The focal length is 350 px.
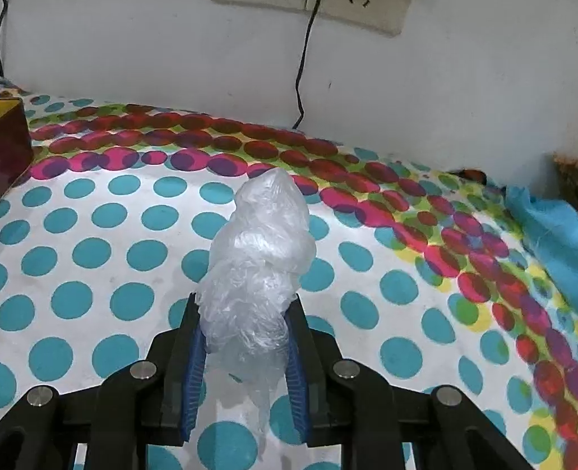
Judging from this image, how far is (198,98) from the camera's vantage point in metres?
0.320

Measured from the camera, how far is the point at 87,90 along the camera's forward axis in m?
0.321

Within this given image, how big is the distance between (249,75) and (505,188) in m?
0.302

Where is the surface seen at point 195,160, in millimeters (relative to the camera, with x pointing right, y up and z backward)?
(-74, 60, -264)

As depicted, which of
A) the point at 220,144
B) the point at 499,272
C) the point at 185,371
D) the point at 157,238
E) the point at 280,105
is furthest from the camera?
the point at 280,105

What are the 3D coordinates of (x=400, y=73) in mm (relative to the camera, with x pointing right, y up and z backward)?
(105, 143, -278)

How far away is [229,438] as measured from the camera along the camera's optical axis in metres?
0.125

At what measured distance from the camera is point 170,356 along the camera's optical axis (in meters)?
0.084

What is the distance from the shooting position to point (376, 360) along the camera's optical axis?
16.5 cm

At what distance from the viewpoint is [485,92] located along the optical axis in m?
0.273

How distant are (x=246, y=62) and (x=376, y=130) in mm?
140

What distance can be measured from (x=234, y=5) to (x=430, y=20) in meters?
0.174

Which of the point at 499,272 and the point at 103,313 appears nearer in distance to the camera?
the point at 103,313

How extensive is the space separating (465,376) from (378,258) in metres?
0.094

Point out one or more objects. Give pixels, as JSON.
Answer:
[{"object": "crumpled clear plastic bag", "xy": [260, 250]}]

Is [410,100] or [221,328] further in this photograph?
[410,100]

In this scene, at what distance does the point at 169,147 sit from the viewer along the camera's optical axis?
27.1 cm

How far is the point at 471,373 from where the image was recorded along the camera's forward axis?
0.541ft
